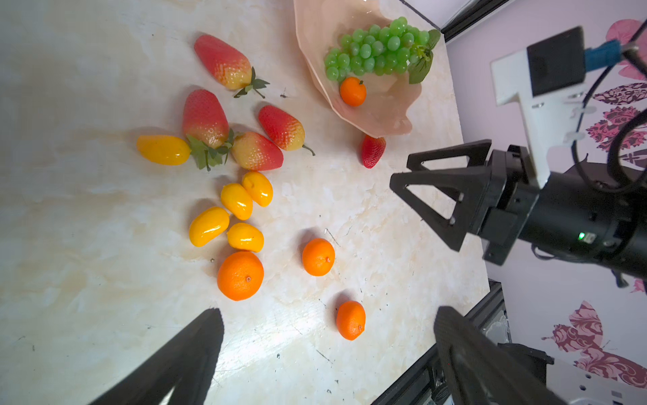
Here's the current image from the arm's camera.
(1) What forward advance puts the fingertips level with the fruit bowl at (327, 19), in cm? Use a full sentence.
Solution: Moving straight along its axis, the tool tip reaches the level of the fruit bowl at (327, 19) after 36.1 cm.
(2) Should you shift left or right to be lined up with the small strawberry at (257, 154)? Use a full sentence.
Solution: With respect to the fingers, the small strawberry at (257, 154) is located on the left.
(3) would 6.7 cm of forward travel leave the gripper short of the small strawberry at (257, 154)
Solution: yes
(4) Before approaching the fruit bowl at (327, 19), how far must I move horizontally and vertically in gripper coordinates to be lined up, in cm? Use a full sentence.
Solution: The alignment correction needed for the fruit bowl at (327, 19) in the tool frame is 0.3 cm right and 15.6 cm up.
